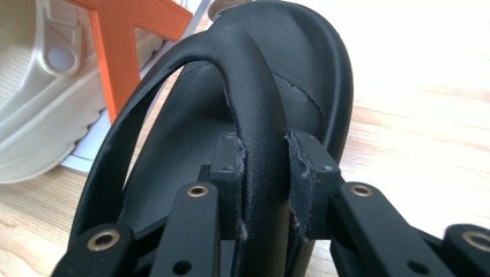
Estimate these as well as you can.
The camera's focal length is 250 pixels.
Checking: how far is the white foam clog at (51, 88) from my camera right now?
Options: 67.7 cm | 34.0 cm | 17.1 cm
17.1 cm
